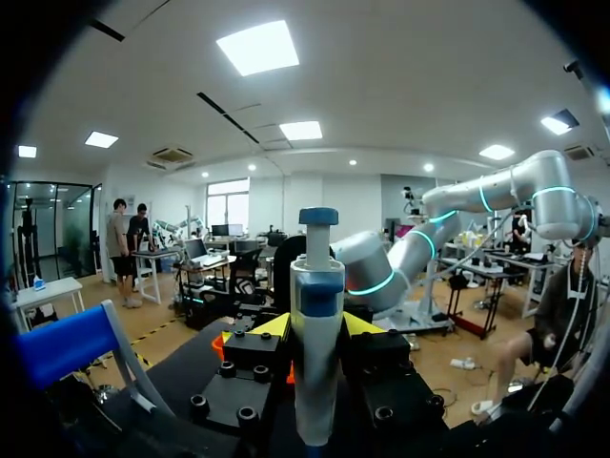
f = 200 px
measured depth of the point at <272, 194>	536 centimetres.
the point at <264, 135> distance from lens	299 centimetres.
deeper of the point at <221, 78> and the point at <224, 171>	The point at <224, 171>.
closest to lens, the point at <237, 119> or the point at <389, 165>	The point at <237, 119>.
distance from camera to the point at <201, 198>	567 centimetres.
